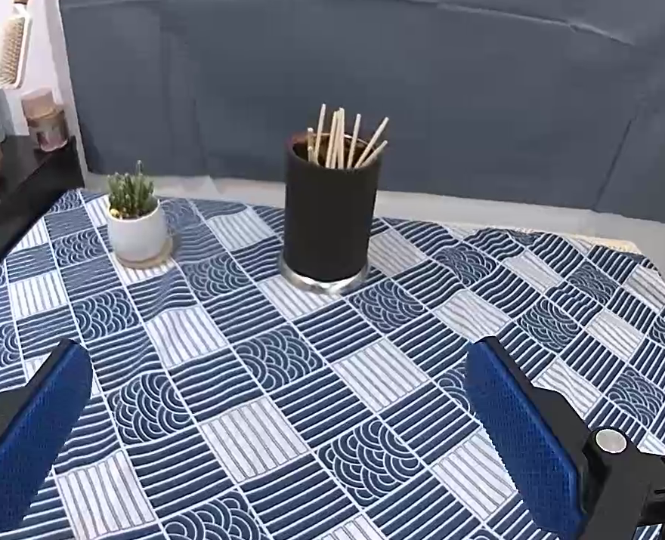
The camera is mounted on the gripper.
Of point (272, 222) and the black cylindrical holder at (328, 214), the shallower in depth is the black cylindrical holder at (328, 214).
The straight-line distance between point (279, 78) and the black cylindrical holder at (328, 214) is 26.1 cm.
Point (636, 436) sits 40.6 cm from the camera.
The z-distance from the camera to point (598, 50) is 56.5 cm.
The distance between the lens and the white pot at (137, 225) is 52.4 cm.
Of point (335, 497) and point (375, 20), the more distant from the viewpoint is point (375, 20).
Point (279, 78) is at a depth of 63.1 cm.
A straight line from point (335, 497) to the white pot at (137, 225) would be 37.9 cm long.
